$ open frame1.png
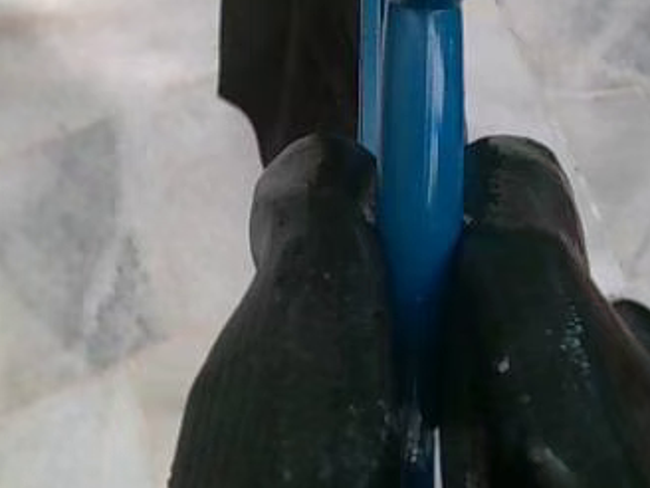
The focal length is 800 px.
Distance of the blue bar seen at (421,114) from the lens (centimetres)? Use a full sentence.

The photo places the blue bar seen at (421,114) at a depth of 8 cm.

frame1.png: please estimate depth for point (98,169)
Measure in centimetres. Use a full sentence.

Relative to the camera, point (98,169) sits at a depth of 81 cm.

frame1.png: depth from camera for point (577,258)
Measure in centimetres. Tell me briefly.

The photo places point (577,258) at a depth of 8 cm.

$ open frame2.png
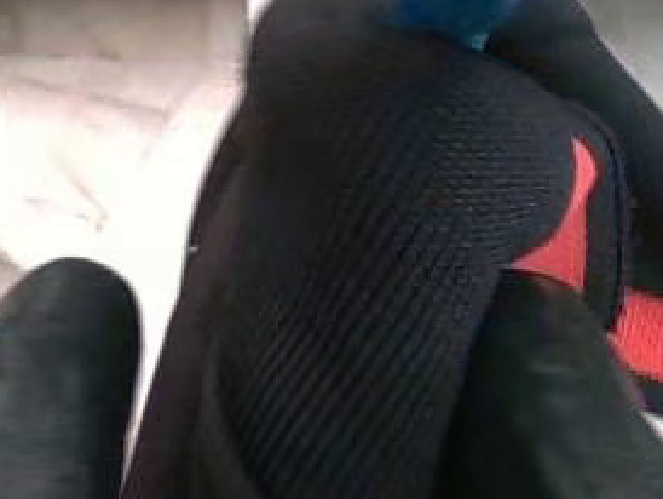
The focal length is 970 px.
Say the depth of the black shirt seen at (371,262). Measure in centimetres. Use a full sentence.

The photo places the black shirt seen at (371,262) at a depth of 8 cm.

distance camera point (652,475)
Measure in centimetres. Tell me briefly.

The range from the camera to point (652,475) is 7 cm.

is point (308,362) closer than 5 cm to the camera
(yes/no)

no

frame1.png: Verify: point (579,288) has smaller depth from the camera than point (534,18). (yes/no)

yes

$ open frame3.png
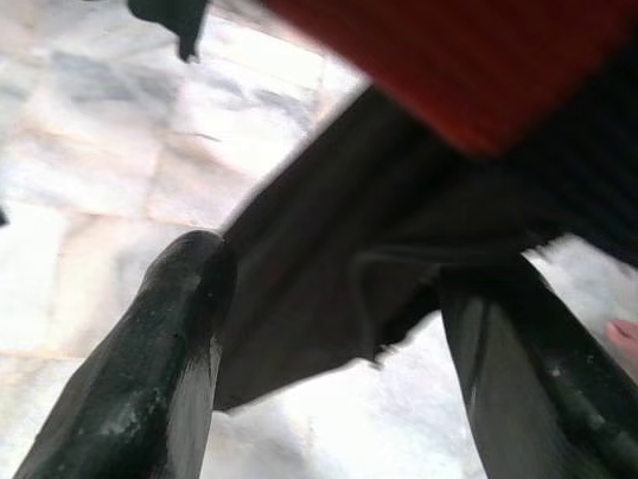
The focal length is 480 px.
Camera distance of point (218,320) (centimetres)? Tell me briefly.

The camera is separated from point (218,320) by 8 cm.

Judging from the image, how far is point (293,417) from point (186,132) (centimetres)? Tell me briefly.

Point (293,417) and point (186,132) are 55 cm apart.

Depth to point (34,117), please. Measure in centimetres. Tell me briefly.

The camera sees point (34,117) at a depth of 83 cm.

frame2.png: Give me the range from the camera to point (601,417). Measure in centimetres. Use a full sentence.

Relative to the camera, point (601,417) sits at a depth of 7 cm.

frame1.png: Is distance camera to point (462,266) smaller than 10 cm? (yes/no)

yes

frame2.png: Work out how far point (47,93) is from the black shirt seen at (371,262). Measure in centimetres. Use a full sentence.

The distance separating point (47,93) and the black shirt seen at (371,262) is roughly 115 cm.

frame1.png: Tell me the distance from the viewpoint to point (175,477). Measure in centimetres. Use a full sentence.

Seen from the camera, point (175,477) lies at a depth of 7 cm.

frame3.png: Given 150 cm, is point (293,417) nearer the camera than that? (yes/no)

yes

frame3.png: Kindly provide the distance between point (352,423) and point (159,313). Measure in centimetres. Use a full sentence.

The direct distance between point (352,423) and point (159,313) works out to 70 cm.

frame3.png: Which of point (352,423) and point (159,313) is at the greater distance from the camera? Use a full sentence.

From the camera's viewpoint, the farther of point (352,423) and point (159,313) is point (352,423).

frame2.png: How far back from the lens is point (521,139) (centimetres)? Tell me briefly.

Point (521,139) lies at roughly 8 cm from the camera.

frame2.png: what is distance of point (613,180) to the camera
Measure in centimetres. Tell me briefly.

The distance between the lens and point (613,180) is 10 cm.

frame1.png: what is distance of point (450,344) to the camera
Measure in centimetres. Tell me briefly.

The camera is separated from point (450,344) by 7 cm.

